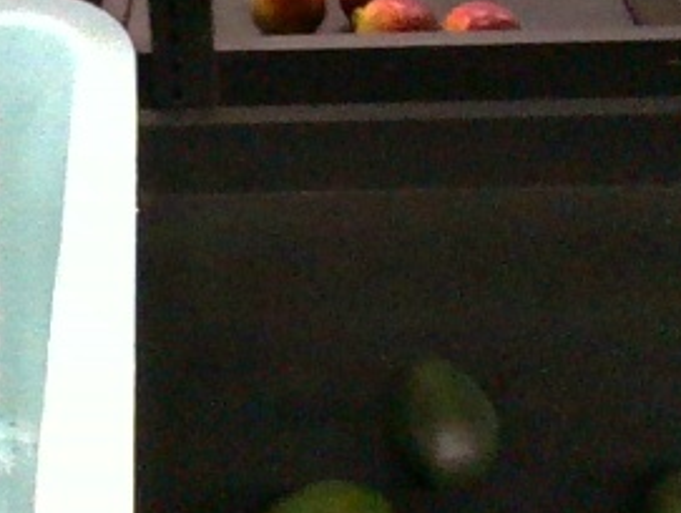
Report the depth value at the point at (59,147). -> Somewhere near 30.9 cm.
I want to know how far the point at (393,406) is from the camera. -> Maybe 61.6 cm.
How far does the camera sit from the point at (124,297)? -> 22.6 cm from the camera.
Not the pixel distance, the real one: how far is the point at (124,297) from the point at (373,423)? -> Best guess: 41.2 cm.
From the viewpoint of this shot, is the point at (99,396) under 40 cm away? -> Yes
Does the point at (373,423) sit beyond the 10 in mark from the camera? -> Yes
